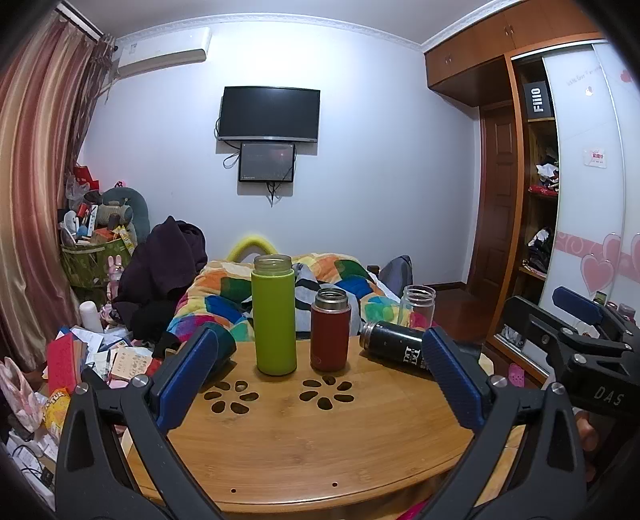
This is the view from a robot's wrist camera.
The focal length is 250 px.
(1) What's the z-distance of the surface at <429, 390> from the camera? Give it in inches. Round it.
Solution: 12 inches
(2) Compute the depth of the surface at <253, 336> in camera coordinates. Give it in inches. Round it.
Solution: 25 inches
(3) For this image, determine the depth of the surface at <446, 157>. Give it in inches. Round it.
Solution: 79 inches
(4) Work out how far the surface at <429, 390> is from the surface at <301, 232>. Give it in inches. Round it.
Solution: 66 inches
